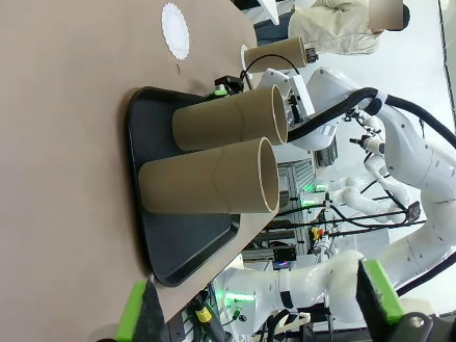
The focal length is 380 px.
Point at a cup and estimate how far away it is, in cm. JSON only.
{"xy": [233, 178], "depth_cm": 38.3}
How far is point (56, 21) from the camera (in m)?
0.32
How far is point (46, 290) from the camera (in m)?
0.27
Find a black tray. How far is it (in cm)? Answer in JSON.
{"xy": [178, 242], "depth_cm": 50.8}
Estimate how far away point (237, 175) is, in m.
0.38
